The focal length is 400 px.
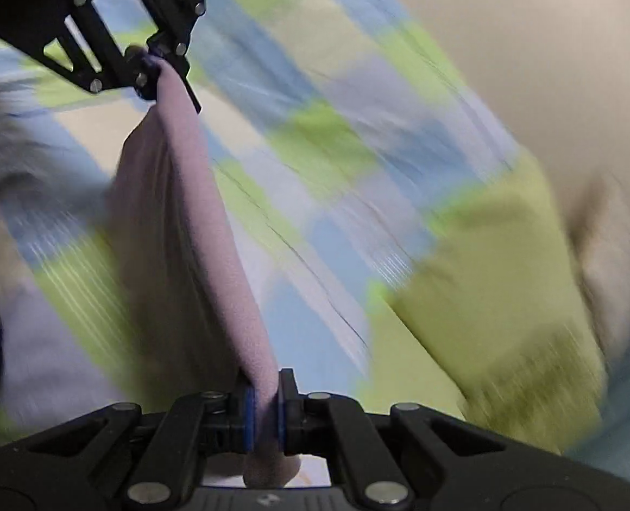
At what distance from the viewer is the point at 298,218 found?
646 mm

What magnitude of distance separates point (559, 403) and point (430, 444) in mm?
948

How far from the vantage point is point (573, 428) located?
0.777 metres

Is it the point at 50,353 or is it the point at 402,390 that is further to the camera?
the point at 402,390

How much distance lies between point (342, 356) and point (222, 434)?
16.28 inches

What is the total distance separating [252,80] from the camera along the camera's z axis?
708mm

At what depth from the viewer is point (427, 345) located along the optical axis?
3.032 ft

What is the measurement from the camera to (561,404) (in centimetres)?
77.5

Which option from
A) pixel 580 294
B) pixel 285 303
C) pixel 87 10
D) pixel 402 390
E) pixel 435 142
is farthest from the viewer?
pixel 580 294

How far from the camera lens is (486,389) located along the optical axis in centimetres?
92.9

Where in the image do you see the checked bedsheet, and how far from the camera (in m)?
(332,158), 0.763 m

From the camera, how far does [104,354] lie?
263mm

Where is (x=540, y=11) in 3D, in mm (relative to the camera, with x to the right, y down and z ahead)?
(655, -696, 864)

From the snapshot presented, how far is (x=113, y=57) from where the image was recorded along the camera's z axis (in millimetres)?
130

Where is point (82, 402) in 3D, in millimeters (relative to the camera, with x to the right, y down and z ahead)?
(-172, 109, 254)

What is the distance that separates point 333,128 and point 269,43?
20.3 centimetres

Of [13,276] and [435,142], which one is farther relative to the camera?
[435,142]

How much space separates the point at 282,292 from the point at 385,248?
36.4cm
